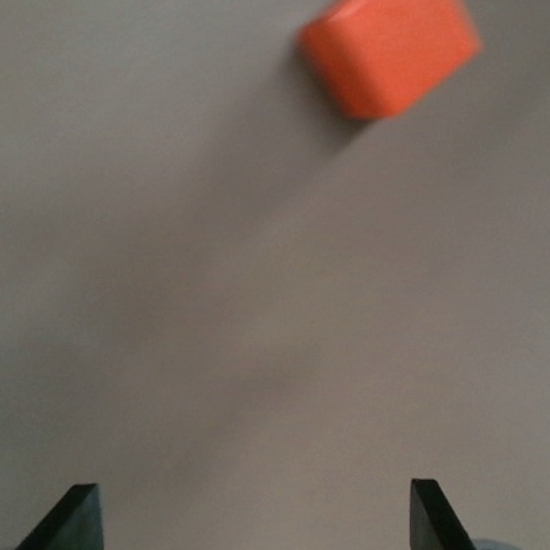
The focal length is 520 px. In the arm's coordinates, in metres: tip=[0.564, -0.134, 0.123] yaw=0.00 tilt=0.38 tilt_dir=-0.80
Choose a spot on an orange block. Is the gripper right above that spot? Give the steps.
Orange block: pixel (392, 37)
Going straight down, the gripper lands at: (206, 329)
Gap right in the picture ≈ 0.080 m
Gap up in the picture ≈ 0.138 m
Picture right, in the arm's axes = (cos(yaw), sin(yaw)) = (cos(0.00), sin(0.00)) = (1.000, 0.000)
Picture up, in the arm's axes = (-sin(yaw), cos(yaw)) = (0.000, 1.000)
Move = gap right × picture right + gap up × picture up = 0.080 × (1.000, 0.000) + 0.138 × (0.000, 1.000) = (0.080, 0.138) m
Target = tip + move = (0.564, -0.134) + (0.080, 0.138) = (0.644, 0.004) m
Length of the move = √(0.080² + 0.138²) = 0.160 m
Lined up (within 0.02 m)? 0.160 ≥ 0.02, so no
